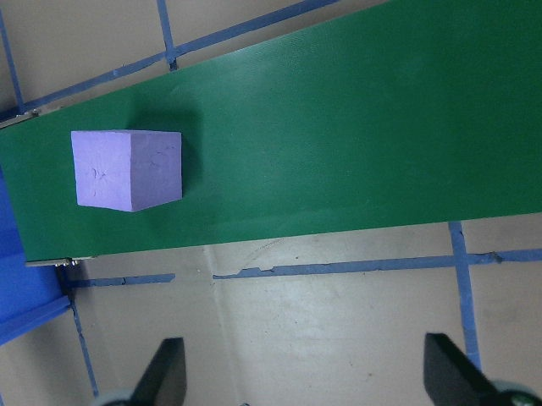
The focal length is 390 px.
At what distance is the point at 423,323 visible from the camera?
334 mm

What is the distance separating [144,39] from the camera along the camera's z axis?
1.310ft

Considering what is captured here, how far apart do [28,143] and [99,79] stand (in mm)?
102

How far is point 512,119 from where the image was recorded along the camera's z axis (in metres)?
0.231

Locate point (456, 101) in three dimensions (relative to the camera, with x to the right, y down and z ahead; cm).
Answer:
(11.1, -6.2, 23.9)

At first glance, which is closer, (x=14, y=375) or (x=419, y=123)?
(x=419, y=123)

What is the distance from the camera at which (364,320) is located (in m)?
0.357

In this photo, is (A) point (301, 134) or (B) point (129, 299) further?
(B) point (129, 299)

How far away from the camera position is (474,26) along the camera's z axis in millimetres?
226

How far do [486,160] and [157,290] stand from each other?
1.214 ft

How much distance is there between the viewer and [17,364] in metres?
0.627

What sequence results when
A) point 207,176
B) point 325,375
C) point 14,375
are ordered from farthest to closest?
point 14,375 > point 325,375 > point 207,176

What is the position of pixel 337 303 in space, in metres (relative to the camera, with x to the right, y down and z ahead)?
(0.059, 0.094, 0.365)

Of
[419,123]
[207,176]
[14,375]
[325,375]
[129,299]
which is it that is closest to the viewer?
[419,123]

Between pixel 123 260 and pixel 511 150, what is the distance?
416 millimetres

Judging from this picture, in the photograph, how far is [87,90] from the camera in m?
0.446

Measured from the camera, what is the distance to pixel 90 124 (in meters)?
0.356

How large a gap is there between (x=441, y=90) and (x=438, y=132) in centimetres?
2.6

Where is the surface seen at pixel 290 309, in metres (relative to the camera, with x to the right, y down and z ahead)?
(0.015, 0.106, 0.388)

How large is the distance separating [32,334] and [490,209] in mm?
640

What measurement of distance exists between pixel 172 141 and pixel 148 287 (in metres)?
0.223

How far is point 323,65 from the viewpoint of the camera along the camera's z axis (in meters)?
0.261
